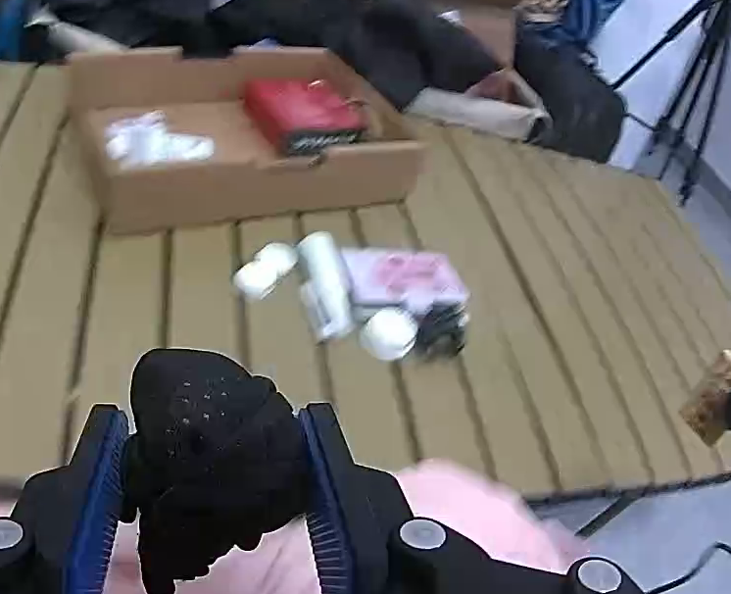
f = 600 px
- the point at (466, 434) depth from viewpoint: 0.444 m
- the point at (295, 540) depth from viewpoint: 0.252 m
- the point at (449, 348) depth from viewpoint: 0.500 m
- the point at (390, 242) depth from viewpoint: 0.568 m
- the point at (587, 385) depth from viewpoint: 0.530 m
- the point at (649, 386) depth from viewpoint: 0.563 m
